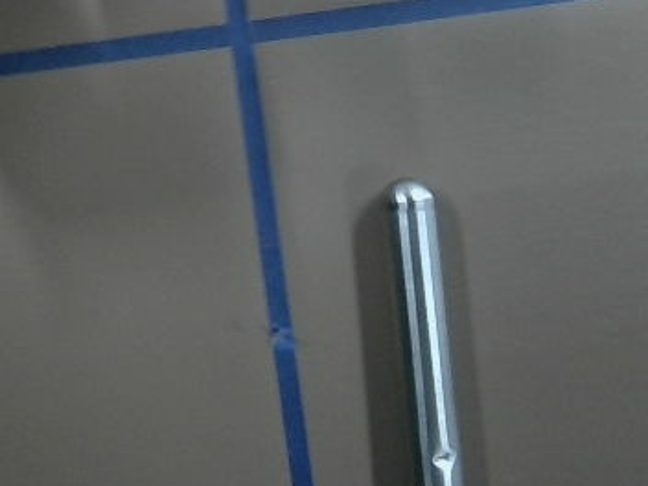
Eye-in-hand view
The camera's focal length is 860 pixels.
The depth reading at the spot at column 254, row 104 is 36.5 cm.
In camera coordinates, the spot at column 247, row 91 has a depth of 36.4 cm.
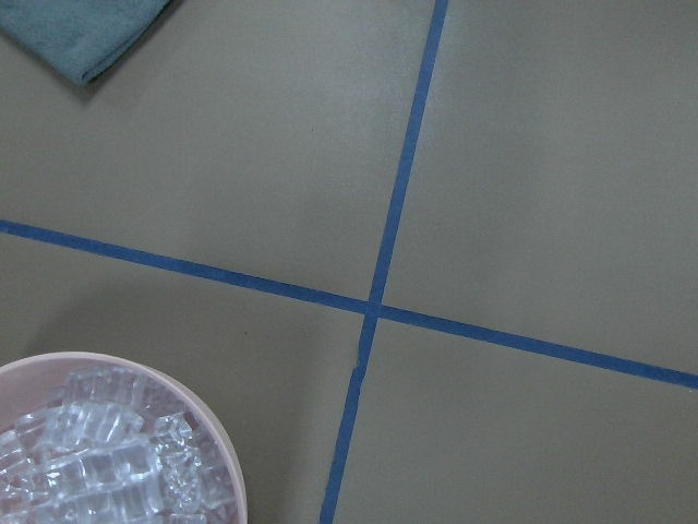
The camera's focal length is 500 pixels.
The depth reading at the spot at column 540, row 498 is 36.7 cm.
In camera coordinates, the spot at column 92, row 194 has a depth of 39.3 cm.
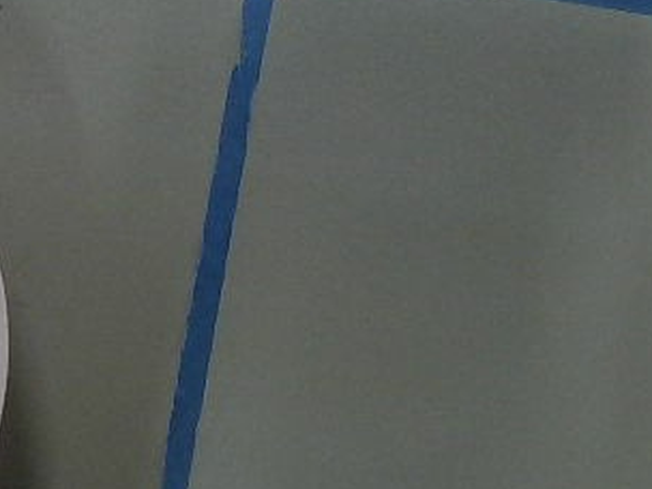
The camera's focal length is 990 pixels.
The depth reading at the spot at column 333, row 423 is 34.6 cm.
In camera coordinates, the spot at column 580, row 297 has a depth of 34.8 cm.
